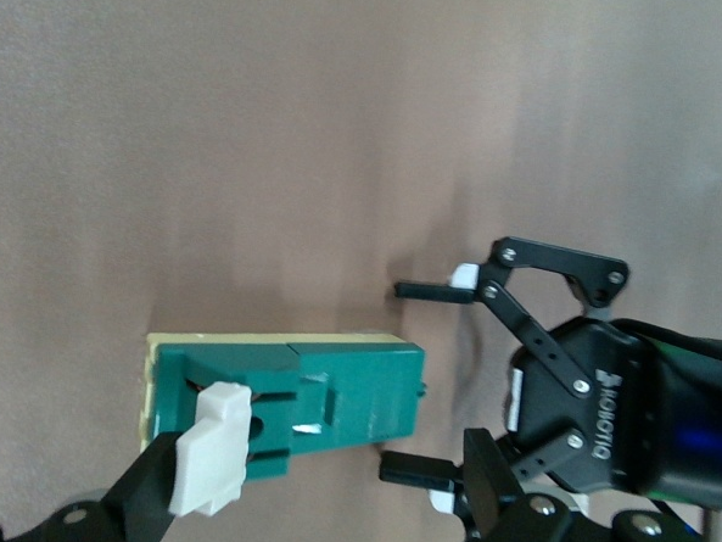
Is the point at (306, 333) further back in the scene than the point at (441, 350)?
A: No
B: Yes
A
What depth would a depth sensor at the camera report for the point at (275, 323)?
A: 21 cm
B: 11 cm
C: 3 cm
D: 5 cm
A
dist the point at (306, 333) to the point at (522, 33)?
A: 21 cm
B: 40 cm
A
